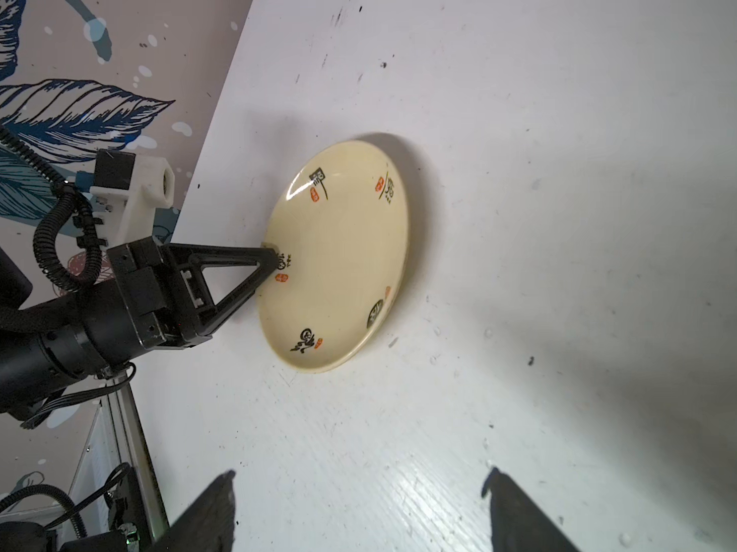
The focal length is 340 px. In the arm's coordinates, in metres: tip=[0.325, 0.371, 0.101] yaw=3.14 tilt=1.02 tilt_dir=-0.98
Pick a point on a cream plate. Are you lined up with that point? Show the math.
Cream plate: at (339, 221)
Where the gripper would land, going straight down: (485, 461)
Error right in the image ~ -0.086 m
Error up in the image ~ 0.145 m
Image right, in the arm's axes = (cos(yaw), sin(yaw)) = (cos(3.14), sin(3.14)) = (-1.000, 0.002)
Image up, in the arm's axes = (-sin(yaw), cos(yaw)) = (-0.002, -1.000)
Move = error right * image right + error up * image up = -0.086 * (-1.000, 0.002) + 0.145 * (-0.002, -1.000) = (0.086, -0.145) m
Goal = tip + move = (0.325, 0.371) + (0.086, -0.145) = (0.411, 0.226) m
Distance to move = sqrt(0.086**2 + (-0.145)**2) = 0.169 m
Lined up (within 0.02 m)? 0.169 >= 0.02, so no
